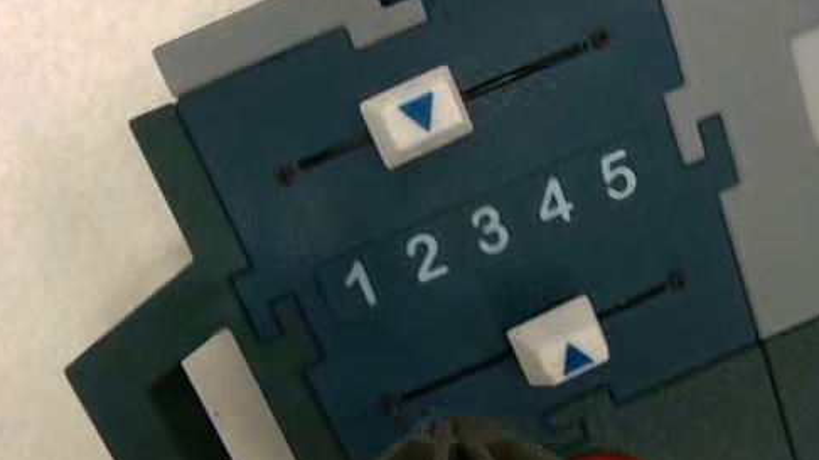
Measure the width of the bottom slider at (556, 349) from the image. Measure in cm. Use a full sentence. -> From the image, the width of the bottom slider at (556, 349) is estimated at 2 cm.
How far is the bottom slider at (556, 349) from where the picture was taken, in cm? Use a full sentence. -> The camera sees the bottom slider at (556, 349) at a depth of 15 cm.
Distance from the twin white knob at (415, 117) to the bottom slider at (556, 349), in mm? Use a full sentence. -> Measured point to point, the bottom slider at (556, 349) and the twin white knob at (415, 117) are 56 mm apart.
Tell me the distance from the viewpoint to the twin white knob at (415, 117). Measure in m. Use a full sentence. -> In this image, the depth of the twin white knob at (415, 117) is roughly 0.14 m.
